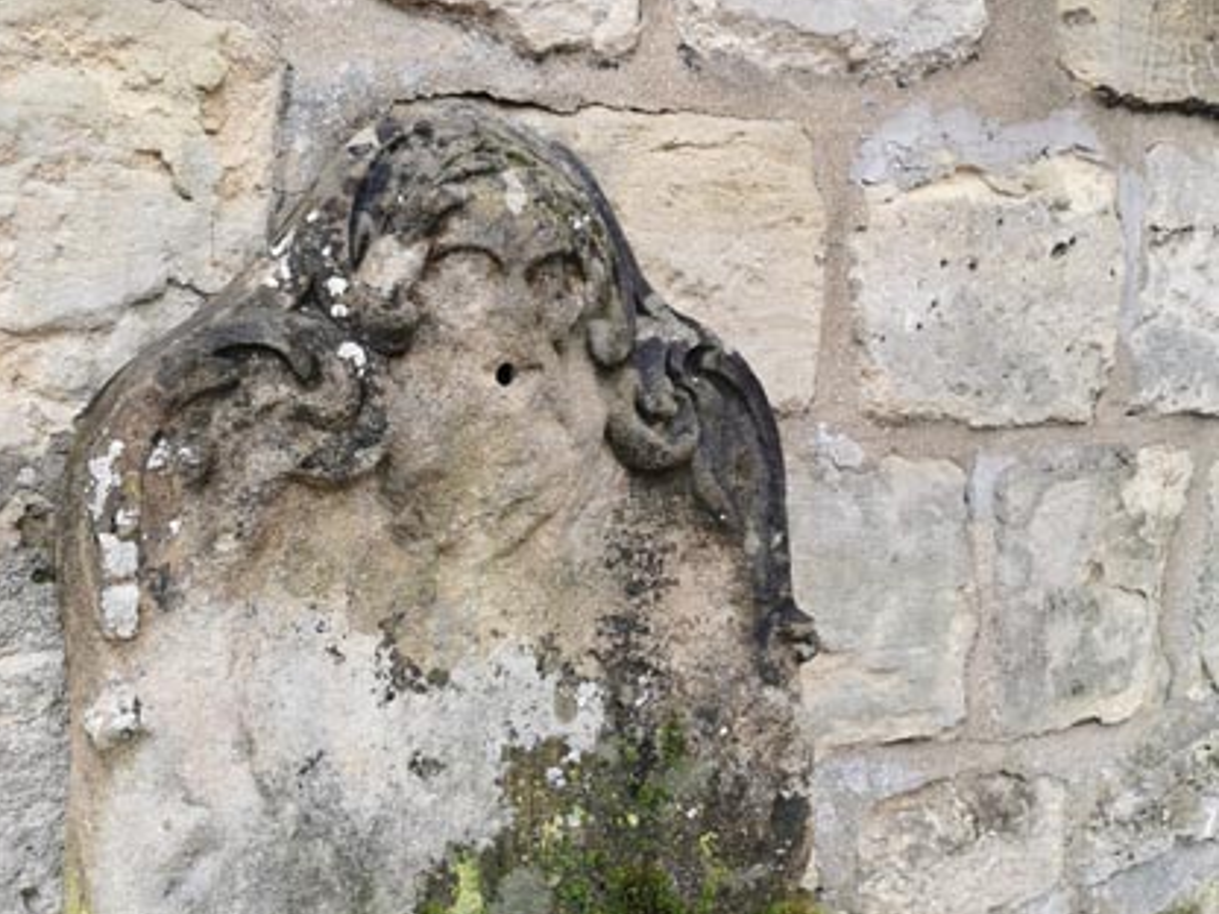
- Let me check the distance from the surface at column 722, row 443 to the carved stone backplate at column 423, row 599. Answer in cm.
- I get 22.1 cm.
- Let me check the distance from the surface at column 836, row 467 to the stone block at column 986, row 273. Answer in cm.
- I get 18.0 cm.
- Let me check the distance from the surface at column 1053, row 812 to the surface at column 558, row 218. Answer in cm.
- I get 74.1 cm.
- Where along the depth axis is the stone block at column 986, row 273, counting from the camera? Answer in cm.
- It's 177.0 cm away.
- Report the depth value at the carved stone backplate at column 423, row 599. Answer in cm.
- Somewhere near 153.7 cm.
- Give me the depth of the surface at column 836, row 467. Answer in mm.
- I'd estimate 1758 mm.
